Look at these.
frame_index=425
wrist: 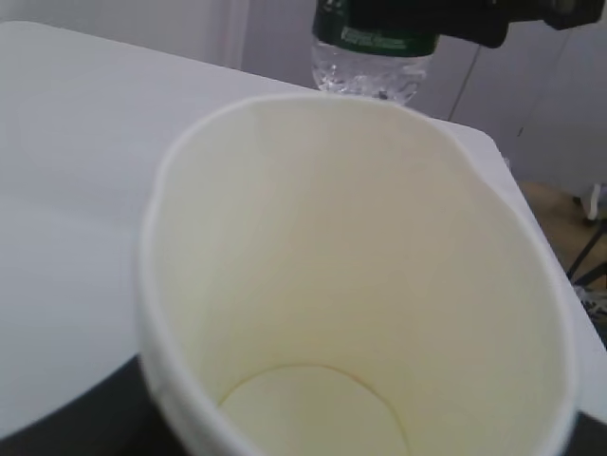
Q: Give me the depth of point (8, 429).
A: Approx. 18.2 centimetres.
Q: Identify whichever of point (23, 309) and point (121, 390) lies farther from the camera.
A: Point (23, 309).
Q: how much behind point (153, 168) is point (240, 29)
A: Approx. 112.3 centimetres.
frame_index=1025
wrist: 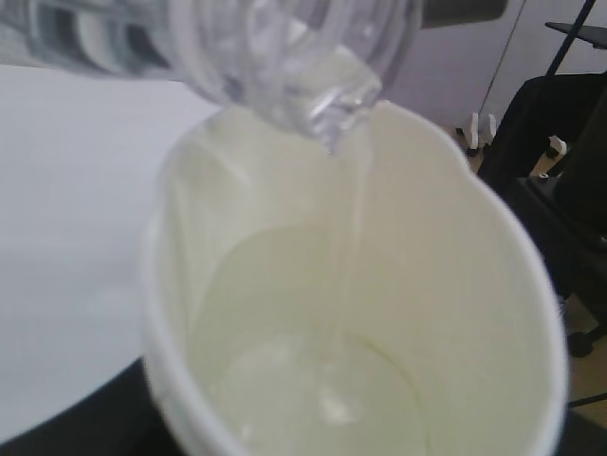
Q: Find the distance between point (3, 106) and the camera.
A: Approx. 34.9 centimetres.
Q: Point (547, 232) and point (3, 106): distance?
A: Approx. 39.5 centimetres.
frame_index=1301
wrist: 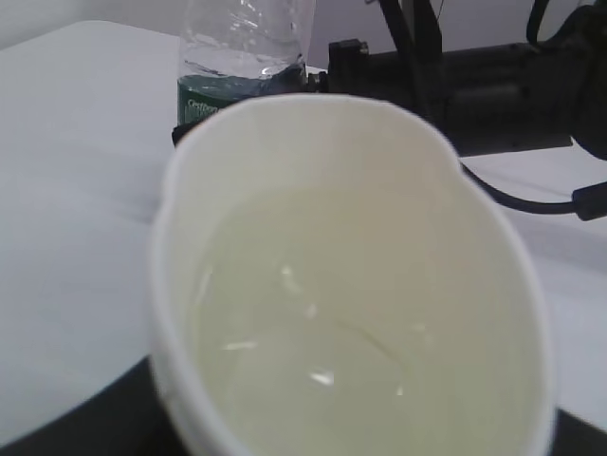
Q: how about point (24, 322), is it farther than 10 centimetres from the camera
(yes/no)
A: Yes.
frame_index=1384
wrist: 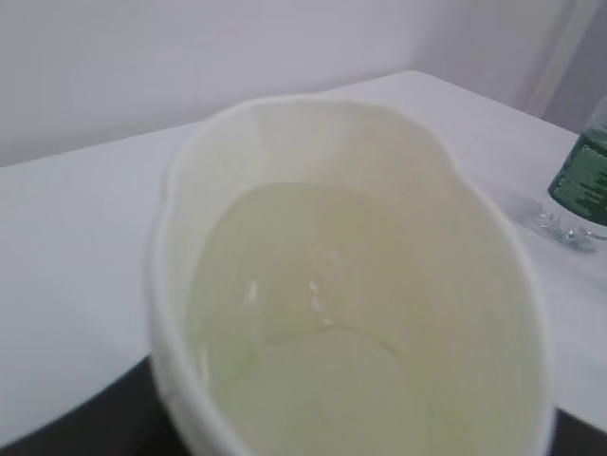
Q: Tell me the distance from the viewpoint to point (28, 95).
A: Approx. 29.6 centimetres.
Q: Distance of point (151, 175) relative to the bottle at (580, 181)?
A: Approx. 30.4 centimetres.
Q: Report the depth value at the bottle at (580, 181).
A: Approx. 33.8 centimetres.
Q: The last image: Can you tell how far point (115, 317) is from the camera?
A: Approx. 21.5 centimetres.
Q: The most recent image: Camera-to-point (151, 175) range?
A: Approx. 31.9 centimetres.
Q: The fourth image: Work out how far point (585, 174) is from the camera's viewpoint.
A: Approx. 33.6 centimetres.
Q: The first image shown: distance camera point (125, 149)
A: Approx. 37.3 centimetres.
